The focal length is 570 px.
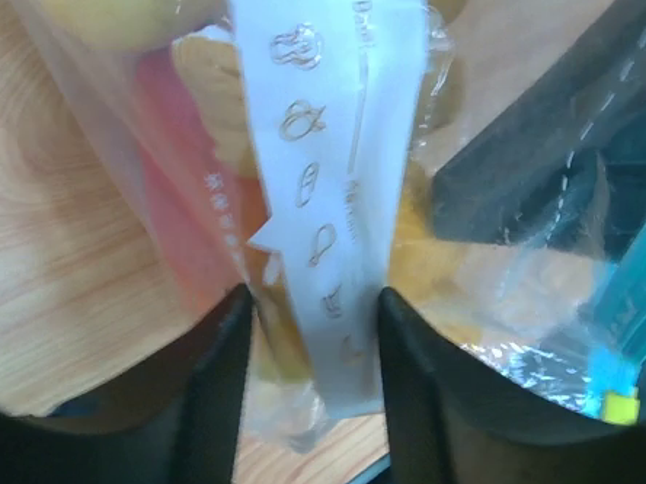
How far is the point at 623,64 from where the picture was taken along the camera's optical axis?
4.26 inches

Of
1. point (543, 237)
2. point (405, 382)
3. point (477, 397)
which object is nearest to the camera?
point (477, 397)

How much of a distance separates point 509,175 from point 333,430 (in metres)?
0.138

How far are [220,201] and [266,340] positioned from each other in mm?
38

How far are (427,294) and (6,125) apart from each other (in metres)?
0.131

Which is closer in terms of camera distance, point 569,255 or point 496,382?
point 496,382

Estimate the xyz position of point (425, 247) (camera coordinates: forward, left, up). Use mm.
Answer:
(147, -26, -1)

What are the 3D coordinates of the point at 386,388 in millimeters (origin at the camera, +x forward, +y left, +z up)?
(128, -14, -33)

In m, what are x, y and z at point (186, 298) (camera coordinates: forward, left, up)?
(0.190, 0.046, -0.019)

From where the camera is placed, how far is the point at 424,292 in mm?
151

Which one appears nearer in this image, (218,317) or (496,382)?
(496,382)

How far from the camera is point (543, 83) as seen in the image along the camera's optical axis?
12.5 cm

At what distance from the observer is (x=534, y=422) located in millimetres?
69

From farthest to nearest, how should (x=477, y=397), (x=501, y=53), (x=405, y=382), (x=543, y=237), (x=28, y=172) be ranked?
(x=501, y=53), (x=28, y=172), (x=543, y=237), (x=405, y=382), (x=477, y=397)

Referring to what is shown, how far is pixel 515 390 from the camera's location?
0.281ft

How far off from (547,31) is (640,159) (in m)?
0.161

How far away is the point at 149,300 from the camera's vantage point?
7.45 inches

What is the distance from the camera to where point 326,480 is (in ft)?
0.750

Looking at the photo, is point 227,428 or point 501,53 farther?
point 501,53

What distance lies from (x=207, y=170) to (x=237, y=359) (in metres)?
0.043

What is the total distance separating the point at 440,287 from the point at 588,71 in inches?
2.51

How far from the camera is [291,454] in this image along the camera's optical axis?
0.220 metres

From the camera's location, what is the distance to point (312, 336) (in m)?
0.132
